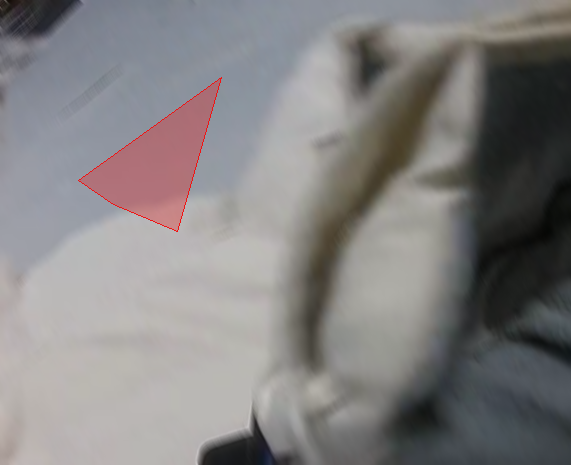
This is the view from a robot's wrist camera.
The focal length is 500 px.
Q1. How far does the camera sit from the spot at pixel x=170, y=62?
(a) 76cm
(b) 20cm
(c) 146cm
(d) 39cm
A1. (a)

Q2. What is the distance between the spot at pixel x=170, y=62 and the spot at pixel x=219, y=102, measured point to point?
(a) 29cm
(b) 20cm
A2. (b)

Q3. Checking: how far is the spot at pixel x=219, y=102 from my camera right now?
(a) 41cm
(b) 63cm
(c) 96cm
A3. (b)

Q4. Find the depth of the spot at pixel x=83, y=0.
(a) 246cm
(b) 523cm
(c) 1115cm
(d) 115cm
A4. (d)

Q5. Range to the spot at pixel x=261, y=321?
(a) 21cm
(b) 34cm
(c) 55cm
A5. (b)

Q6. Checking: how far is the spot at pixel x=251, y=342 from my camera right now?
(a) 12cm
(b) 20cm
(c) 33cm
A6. (c)

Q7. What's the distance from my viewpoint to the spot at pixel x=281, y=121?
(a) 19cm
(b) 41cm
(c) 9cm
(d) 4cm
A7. (b)

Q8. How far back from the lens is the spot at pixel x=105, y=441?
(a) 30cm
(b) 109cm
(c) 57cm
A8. (a)

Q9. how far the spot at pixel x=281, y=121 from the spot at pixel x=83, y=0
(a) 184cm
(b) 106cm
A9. (b)

